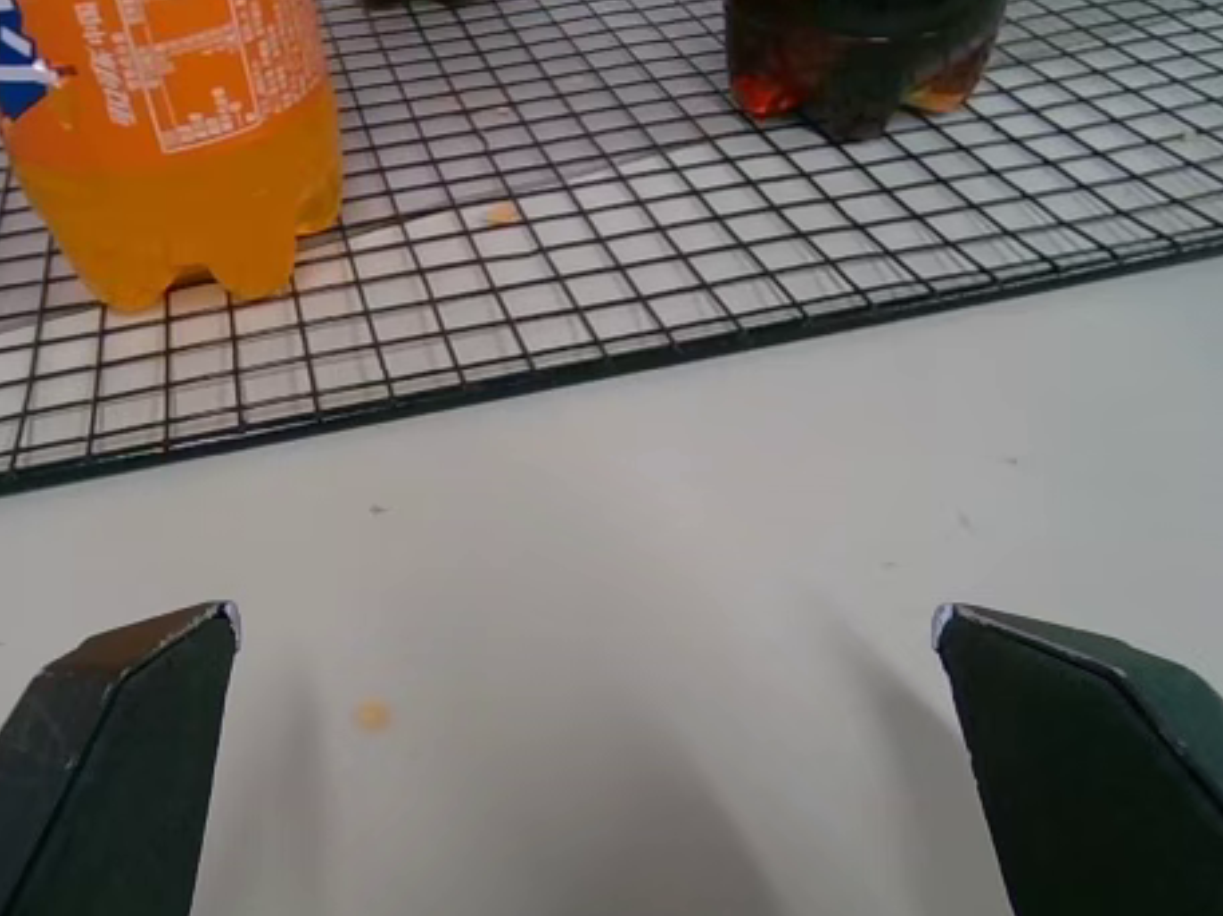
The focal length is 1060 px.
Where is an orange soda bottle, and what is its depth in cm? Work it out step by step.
Position in the image: (156, 76)
Edge pixels: (2, 128), (332, 97)
Size in the image = √((332 − 2)² + (128 − 97)²) = 331 px
True size ≈ 5.9 cm
Depth = focal length × true size ÷ size in the image = 1060 × 5.9 ÷ 331 = 18.9 cm
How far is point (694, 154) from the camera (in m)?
0.24
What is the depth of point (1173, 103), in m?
0.24
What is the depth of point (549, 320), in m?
0.20
